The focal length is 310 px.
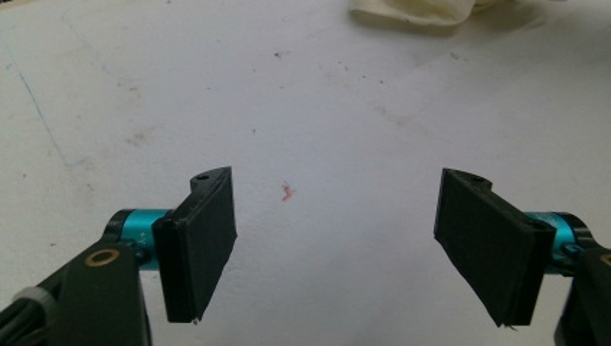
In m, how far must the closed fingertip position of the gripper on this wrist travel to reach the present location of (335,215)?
0.057

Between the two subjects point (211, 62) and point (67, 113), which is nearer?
point (67, 113)

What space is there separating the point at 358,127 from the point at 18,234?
0.657 ft

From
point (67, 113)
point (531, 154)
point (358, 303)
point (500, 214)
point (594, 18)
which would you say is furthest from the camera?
point (594, 18)

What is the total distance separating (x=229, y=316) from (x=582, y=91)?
285 millimetres

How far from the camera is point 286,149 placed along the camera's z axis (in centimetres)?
19.7

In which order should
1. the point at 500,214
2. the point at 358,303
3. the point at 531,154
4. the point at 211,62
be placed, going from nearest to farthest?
the point at 500,214
the point at 358,303
the point at 531,154
the point at 211,62

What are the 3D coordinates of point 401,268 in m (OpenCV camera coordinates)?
(0.046, 0.046, 0.151)

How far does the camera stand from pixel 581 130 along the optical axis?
0.207 m

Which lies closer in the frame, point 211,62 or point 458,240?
point 458,240

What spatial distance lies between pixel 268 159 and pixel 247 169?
15 millimetres

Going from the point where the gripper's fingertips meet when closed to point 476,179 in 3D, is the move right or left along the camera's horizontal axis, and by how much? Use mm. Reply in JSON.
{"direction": "right", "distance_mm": 42}

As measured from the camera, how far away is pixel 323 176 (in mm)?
184

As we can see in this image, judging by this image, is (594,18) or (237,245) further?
(594,18)

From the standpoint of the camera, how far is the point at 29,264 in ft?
0.498

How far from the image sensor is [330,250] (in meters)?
0.156

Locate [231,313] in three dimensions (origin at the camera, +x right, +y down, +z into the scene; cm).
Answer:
(-3.3, 6.2, 13.8)

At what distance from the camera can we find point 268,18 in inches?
11.80

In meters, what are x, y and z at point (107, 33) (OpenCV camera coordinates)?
(-0.182, -0.127, 0.284)

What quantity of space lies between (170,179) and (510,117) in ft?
0.744

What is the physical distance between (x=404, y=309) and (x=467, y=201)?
0.074 metres

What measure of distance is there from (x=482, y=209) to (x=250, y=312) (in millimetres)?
105

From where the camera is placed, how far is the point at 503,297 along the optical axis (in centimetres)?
7.3

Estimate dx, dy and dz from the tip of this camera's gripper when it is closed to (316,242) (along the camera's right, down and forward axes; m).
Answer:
(-0.004, 0.028, 0.045)

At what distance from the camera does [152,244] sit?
76mm

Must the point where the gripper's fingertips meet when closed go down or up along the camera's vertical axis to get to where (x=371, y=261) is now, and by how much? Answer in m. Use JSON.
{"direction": "down", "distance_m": 0.036}

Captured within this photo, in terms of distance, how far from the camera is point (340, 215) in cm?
16.8
